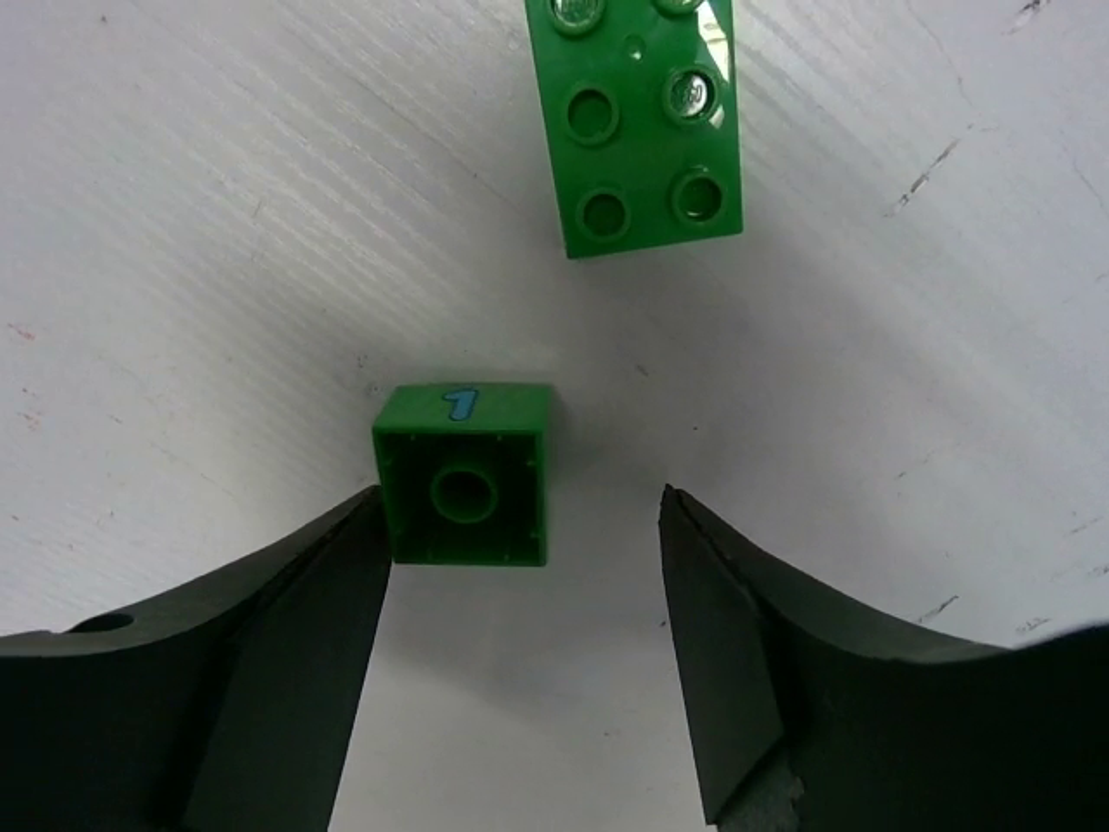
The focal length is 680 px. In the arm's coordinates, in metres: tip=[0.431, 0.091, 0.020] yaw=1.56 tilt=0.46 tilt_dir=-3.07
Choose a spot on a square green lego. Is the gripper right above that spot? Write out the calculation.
Square green lego: at (460, 449)
Where the gripper would land: (526, 501)
Gap right in the picture ≈ -0.012 m
Gap up in the picture ≈ 0.018 m
Picture right, in the arm's axes = (cos(yaw), sin(yaw)) = (cos(1.56), sin(1.56)) = (0.011, 1.000)
Picture up, in the arm's axes = (-sin(yaw), cos(yaw)) = (-1.000, 0.011)
Move = gap right × picture right + gap up × picture up = -0.012 × (0.011, 1.000) + 0.018 × (-1.000, 0.011) = (-0.018, -0.012) m
New position = tip + move = (0.431, 0.091) + (-0.018, -0.012) = (0.413, 0.079) m
Length of the move = √((-0.018)² + (-0.012)²) = 0.022 m
Lined up (within 0.02 m)? 0.022 ≥ 0.02, so no
